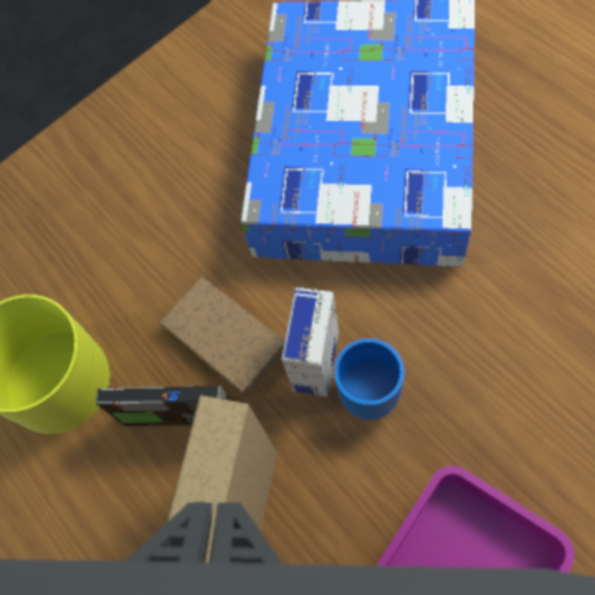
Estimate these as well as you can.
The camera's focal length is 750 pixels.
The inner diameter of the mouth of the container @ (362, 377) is 2.8cm.
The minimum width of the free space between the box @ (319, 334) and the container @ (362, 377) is 0.4cm.
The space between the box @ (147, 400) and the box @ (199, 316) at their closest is 0.8cm.
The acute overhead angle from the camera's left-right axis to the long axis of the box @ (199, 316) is 40°.
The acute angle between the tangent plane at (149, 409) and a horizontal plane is 88°.
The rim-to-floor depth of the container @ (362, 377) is 2.4cm.
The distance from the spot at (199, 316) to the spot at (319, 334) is 8.2cm.
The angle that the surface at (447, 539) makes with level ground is 0°.
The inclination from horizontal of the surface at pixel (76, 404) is 89°.
